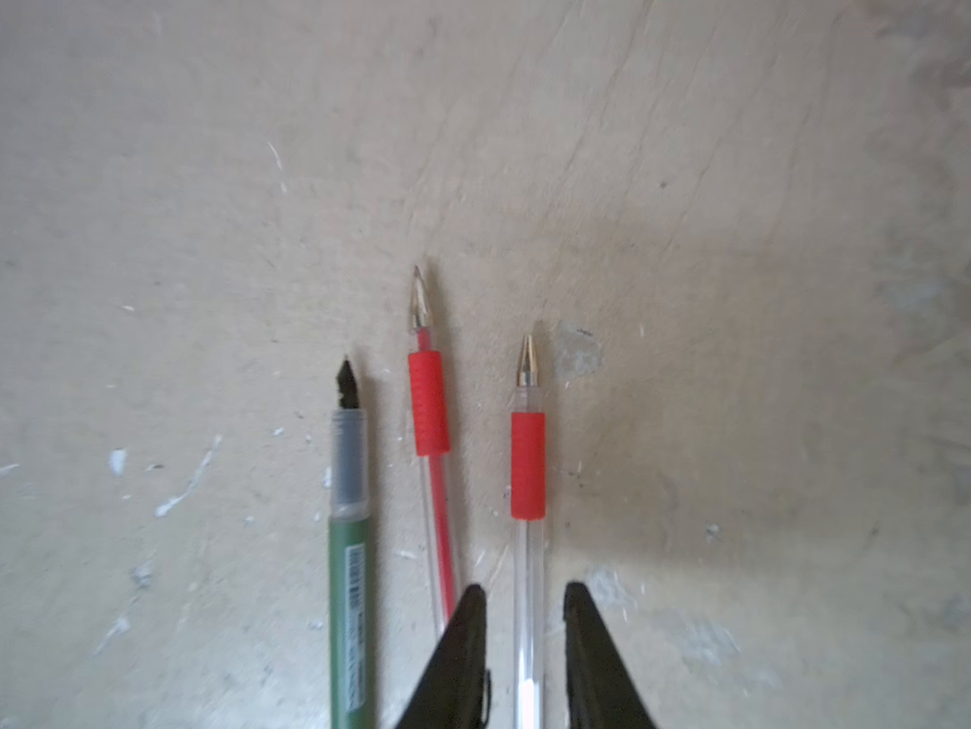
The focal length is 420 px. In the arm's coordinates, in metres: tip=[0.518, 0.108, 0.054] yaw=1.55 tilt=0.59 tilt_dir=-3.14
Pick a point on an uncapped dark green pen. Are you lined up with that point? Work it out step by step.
Uncapped dark green pen: at (347, 581)
Spot straight below the gripper: (524, 563)
Gap right in the image ~ -0.050 m
Gap up in the image ~ -0.002 m
Image right, in the arm's axes = (cos(yaw), sin(yaw)) = (cos(1.55), sin(1.55)) = (0.021, 1.000)
Image up, in the arm's axes = (-sin(yaw), cos(yaw)) = (-1.000, 0.021)
Move = gap right * image right + gap up * image up = -0.050 * (0.021, 1.000) + (-0.002) * (-1.000, 0.021) = (0.001, -0.050) m
Goal = tip + move = (0.518, 0.108) + (0.001, -0.050) = (0.519, 0.058) m
Length of the move = sqrt(0.001**2 + (-0.050)**2) = 0.050 m
Lined up (within 0.02 m)? 0.050 >= 0.02, so no
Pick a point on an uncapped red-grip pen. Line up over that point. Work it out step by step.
Uncapped red-grip pen: at (528, 465)
Spot straight below the gripper: (524, 563)
Gap right in the image ~ 0.001 m
Gap up in the image ~ 0.029 m
Image right, in the arm's axes = (cos(yaw), sin(yaw)) = (cos(1.55), sin(1.55)) = (0.021, 1.000)
Image up, in the arm's axes = (-sin(yaw), cos(yaw)) = (-1.000, 0.021)
Move = gap right * image right + gap up * image up = 0.001 * (0.021, 1.000) + 0.029 * (-1.000, 0.021) = (-0.029, 0.002) m
Goal = tip + move = (0.518, 0.108) + (-0.029, 0.002) = (0.489, 0.110) m
Length of the move = sqrt((-0.029)**2 + 0.002**2) = 0.029 m
Lined up already (within 0.02 m)? 0.029 >= 0.02, so no
